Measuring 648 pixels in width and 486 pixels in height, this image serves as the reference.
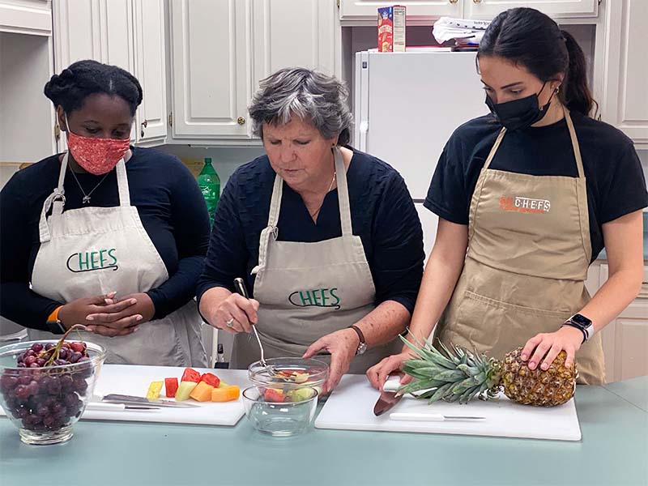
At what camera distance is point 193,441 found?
4.33ft

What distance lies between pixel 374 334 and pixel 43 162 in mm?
928

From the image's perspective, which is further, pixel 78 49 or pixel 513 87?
pixel 78 49

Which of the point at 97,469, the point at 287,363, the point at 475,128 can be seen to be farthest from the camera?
the point at 475,128

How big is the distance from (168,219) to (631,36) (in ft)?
6.73

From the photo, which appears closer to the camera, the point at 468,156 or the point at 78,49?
the point at 468,156

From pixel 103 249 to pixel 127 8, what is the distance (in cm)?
137

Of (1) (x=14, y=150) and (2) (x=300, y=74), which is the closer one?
(2) (x=300, y=74)

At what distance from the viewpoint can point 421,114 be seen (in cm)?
305

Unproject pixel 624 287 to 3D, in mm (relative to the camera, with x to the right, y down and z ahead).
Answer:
(604, 89, 1610)

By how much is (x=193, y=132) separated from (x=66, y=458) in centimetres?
240

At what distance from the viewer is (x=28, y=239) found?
6.28 ft

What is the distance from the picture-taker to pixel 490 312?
180 cm

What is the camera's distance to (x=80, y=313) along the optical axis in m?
1.80

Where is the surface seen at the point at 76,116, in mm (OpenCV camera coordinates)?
(-575, -294, 1857)

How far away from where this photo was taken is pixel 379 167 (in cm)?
180

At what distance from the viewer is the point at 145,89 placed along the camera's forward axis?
3.21 meters

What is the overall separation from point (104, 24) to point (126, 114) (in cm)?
95

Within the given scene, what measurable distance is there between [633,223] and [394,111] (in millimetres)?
1527

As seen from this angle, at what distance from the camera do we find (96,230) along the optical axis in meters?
1.91

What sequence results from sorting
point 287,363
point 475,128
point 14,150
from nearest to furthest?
point 287,363 < point 475,128 < point 14,150

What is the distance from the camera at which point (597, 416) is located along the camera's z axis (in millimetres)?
1424

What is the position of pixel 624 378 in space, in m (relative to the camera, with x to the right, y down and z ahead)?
(1.17, 0.53, 3.11)
